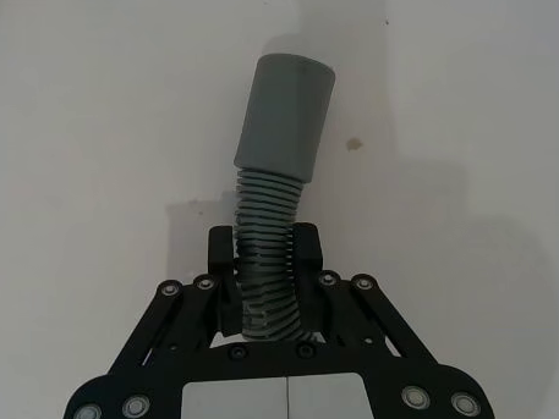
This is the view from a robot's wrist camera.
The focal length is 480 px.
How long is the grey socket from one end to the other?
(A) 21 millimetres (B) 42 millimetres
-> B
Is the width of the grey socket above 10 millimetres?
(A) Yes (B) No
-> A
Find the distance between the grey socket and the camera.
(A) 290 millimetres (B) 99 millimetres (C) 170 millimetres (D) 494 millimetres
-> C
